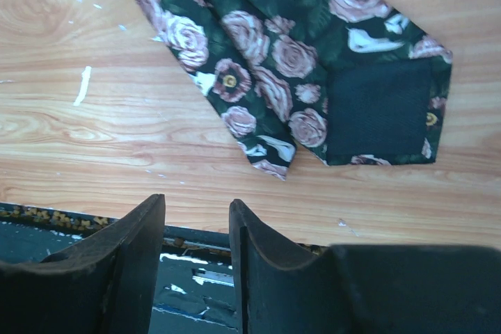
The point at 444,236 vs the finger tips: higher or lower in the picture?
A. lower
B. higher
A. lower
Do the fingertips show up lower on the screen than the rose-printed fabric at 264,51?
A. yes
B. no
A. yes
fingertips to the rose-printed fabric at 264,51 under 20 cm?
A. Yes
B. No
A. Yes
